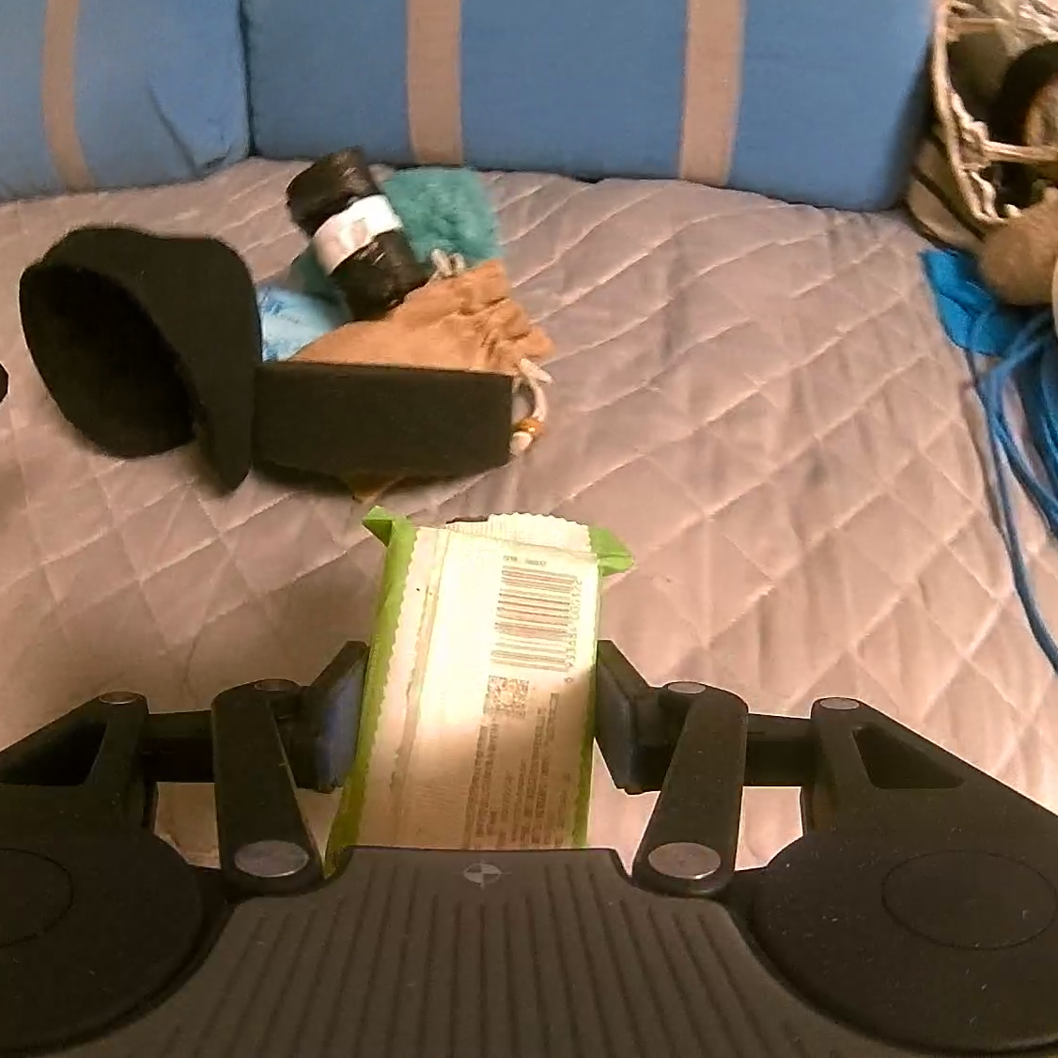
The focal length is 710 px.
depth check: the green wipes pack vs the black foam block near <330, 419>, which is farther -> the black foam block
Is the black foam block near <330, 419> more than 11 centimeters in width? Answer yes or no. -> no
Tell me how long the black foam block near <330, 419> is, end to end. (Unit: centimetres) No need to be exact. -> 11 centimeters
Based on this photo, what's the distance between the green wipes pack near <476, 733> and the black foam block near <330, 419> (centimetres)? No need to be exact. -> 19 centimeters
